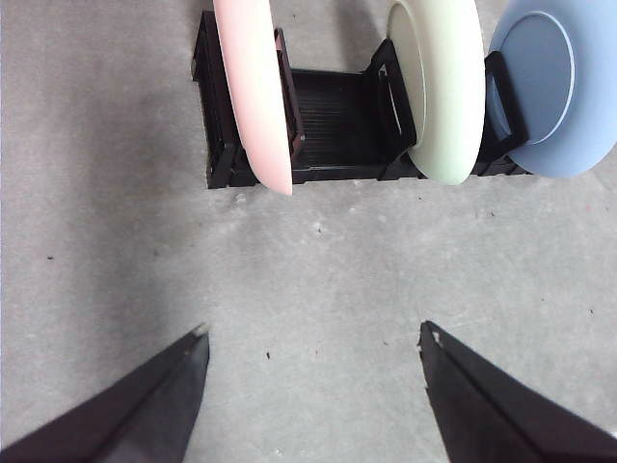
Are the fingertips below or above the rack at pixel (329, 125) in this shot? below
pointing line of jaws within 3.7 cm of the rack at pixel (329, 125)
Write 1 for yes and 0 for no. 1
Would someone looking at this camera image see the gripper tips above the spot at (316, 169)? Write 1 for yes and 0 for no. 0
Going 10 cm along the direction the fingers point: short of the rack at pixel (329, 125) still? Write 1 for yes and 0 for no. 1
